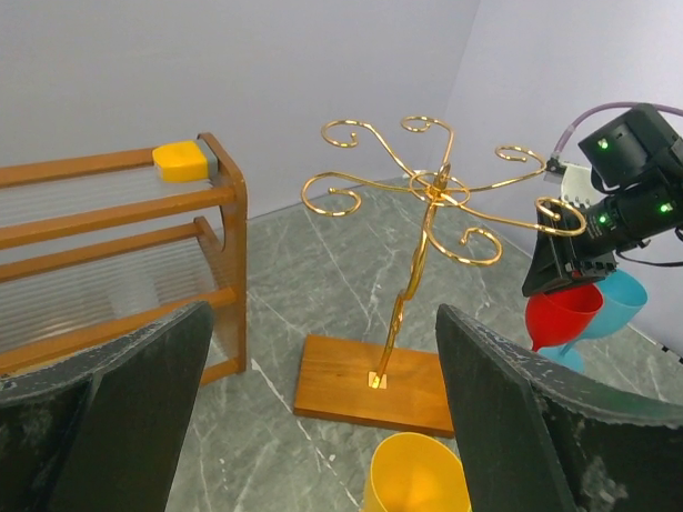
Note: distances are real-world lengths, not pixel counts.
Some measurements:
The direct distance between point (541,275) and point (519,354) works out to 19.2 in.
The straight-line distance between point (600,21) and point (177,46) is 26.7 in.
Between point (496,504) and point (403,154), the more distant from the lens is point (403,154).
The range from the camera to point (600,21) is 28.6 in.
